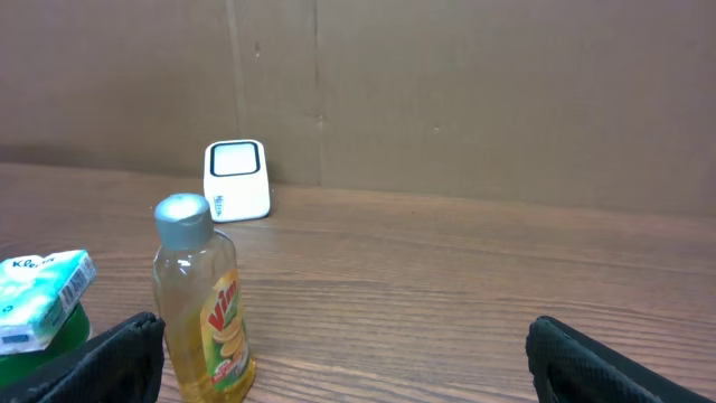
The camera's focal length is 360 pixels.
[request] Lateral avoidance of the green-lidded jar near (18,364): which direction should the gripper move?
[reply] right
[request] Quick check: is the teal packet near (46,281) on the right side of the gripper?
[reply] nope
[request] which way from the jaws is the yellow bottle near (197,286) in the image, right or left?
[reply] left
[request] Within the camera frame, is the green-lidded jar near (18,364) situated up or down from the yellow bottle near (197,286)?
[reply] down
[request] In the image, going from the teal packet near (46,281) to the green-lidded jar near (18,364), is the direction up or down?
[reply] down
